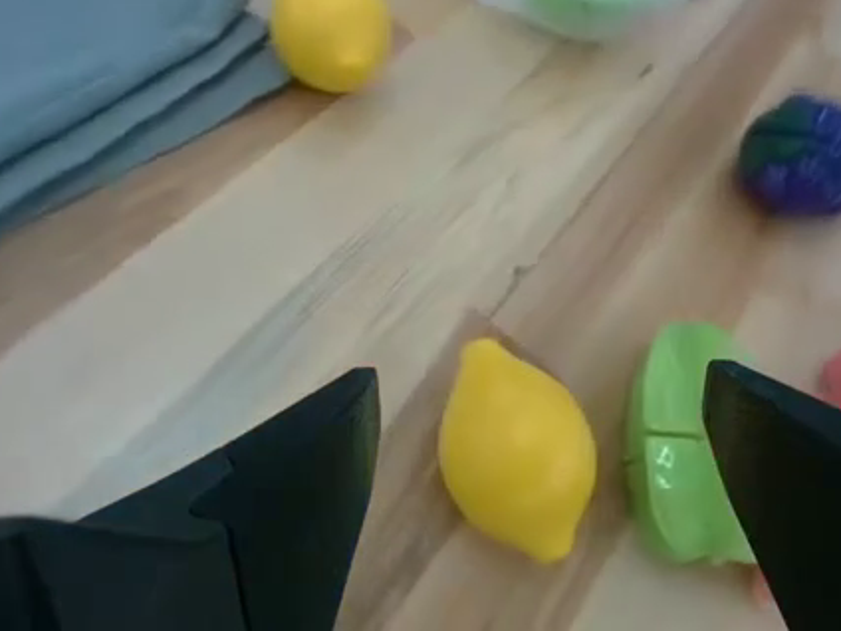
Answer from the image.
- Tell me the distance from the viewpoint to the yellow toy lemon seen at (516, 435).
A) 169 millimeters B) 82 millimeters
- A
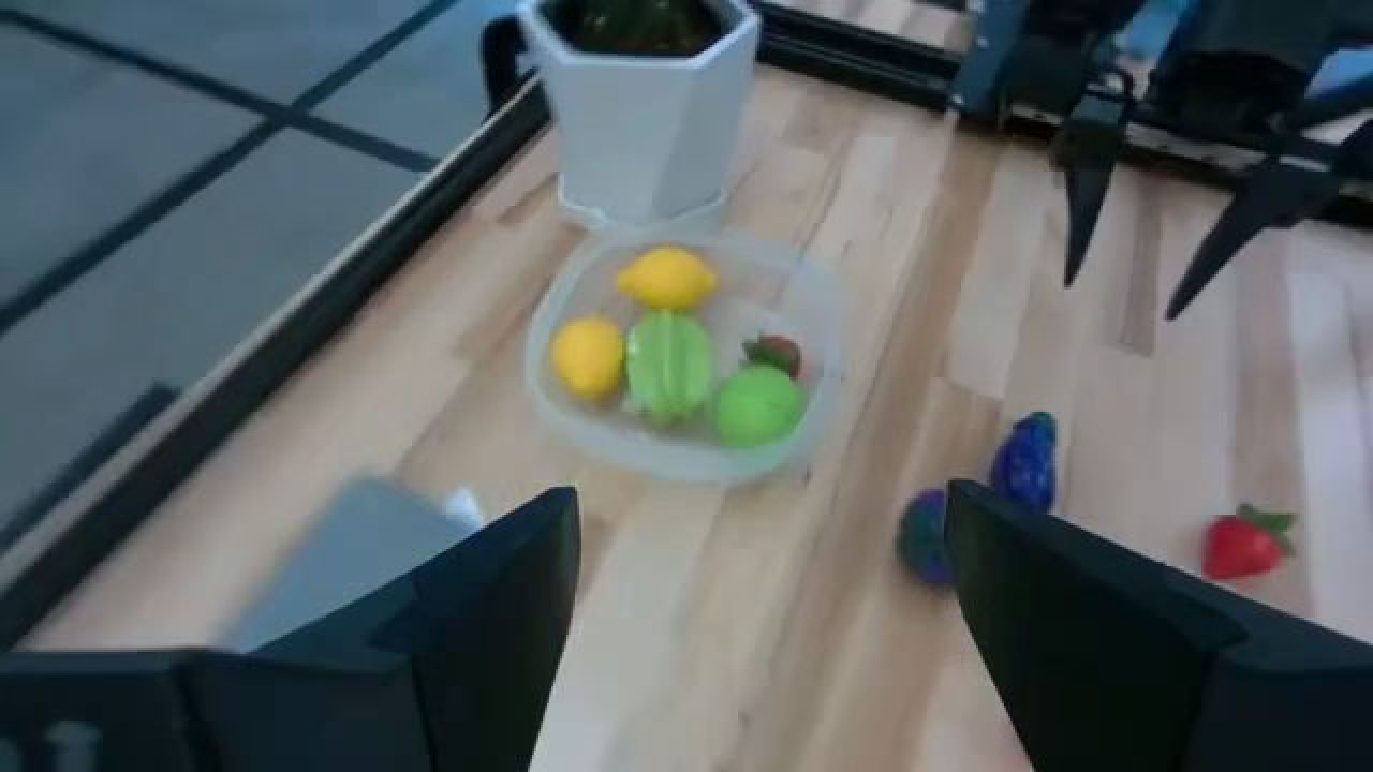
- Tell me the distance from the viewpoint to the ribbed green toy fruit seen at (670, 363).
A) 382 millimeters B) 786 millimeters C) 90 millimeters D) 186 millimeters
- A
